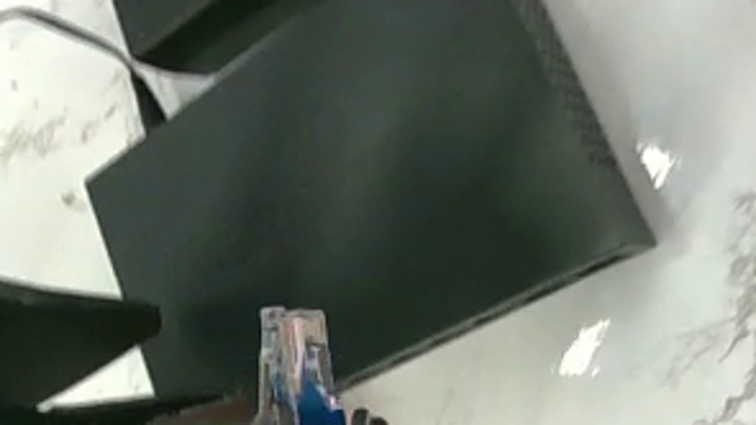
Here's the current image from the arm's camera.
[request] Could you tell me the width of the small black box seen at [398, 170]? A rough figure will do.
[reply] 10 cm
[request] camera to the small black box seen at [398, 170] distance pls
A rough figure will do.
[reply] 27 cm
